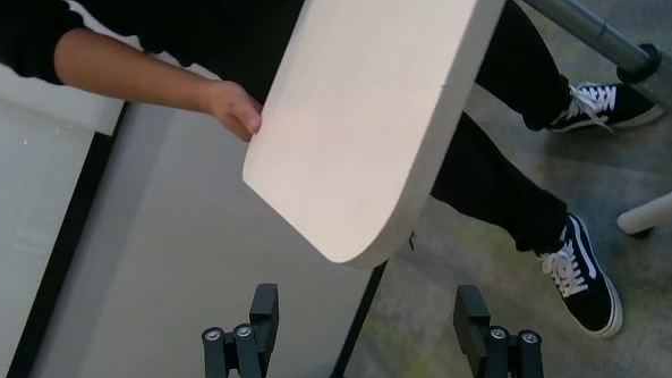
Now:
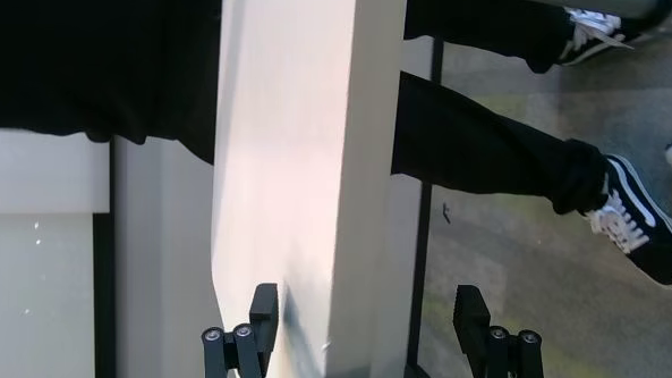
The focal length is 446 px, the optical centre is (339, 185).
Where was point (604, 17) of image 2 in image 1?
[597, 95]
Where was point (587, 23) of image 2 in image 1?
[582, 99]
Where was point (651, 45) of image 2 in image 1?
[626, 133]
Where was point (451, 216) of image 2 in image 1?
[416, 243]
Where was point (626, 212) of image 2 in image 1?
[575, 261]
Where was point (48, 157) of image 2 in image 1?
hidden
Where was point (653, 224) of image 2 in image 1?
[594, 276]
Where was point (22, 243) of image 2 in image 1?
[17, 136]
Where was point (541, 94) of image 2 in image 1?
[526, 153]
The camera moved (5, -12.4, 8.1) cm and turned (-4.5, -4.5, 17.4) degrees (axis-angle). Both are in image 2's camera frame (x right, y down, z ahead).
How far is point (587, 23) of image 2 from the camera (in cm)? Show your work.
In image 1: (582, 99)
Lens distortion: small
Without the rotation = (582, 99) rotated by (4.5, 4.5, -17.4) degrees = (590, -22)
Shift in y = -22 - 23 = -45 px
Pixels from centre = -22 - 185 = -207 px
Depth = (focal length · move down - pixels from centre · move ahead) / shift = (446 · (-12.4) - (-207) · 8.1) / (-45) = (-5530.4 - (-1676.7)) / (-45) = -3853.7 / (-45) = 85.6 cm
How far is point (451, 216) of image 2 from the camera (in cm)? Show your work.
In image 1: (416, 243)
Lens distortion: small
Without the rotation = (416, 243) rotated by (4.5, 4.5, -17.4) degrees = (460, 178)
Shift in y = 178 - 216 = -38 px
Pixels from centre = 178 - 185 = -7 px
Depth = (focal length · move down - pixels from centre · move ahead) / shift = (446 · (-12.4) - (-7) · 8.1) / (-38) = (-5530.4 - (-56.7)) / (-38) = -5473.7 / (-38) = 144.0 cm
